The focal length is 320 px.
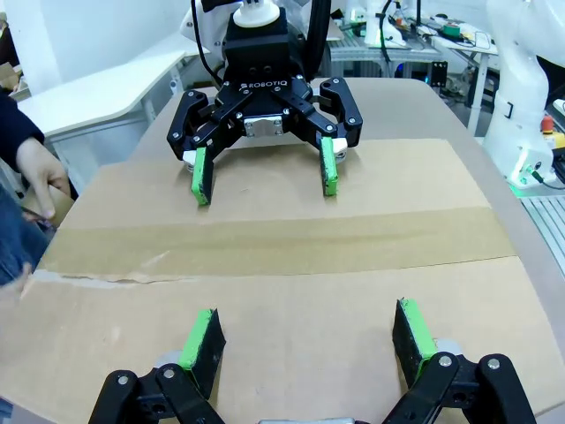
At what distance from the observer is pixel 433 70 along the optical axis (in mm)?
1417

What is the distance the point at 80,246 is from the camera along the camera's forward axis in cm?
21.1

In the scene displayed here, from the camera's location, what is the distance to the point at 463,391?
0.286 ft

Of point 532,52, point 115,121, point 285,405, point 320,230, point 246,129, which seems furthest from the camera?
point 115,121

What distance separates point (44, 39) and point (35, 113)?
2.171 ft

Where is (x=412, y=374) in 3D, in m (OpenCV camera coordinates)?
(0.052, 0.063, 0.109)

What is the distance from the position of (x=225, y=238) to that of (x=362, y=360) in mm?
114

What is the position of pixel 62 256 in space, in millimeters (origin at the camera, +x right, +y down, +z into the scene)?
(-168, 30, 203)

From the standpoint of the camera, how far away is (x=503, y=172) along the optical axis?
569mm

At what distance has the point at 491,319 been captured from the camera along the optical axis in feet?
0.461

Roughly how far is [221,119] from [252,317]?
0.150 m

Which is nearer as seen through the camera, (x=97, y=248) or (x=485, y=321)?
(x=485, y=321)

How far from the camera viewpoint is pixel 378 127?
49.4cm

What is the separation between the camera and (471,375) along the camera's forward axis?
0.089 meters

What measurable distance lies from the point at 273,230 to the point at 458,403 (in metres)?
0.149

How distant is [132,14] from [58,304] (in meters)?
2.355

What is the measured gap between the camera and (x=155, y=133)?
1.826ft

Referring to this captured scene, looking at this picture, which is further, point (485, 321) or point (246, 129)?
point (246, 129)

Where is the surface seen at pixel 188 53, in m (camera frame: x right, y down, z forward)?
(-0.435, -0.754, 1.305)

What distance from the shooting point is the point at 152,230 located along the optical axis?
21.6 centimetres

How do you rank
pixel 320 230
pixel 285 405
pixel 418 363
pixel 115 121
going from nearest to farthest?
pixel 418 363, pixel 285 405, pixel 320 230, pixel 115 121

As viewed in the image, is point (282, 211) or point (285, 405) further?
point (282, 211)

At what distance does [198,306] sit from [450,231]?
16.3 centimetres
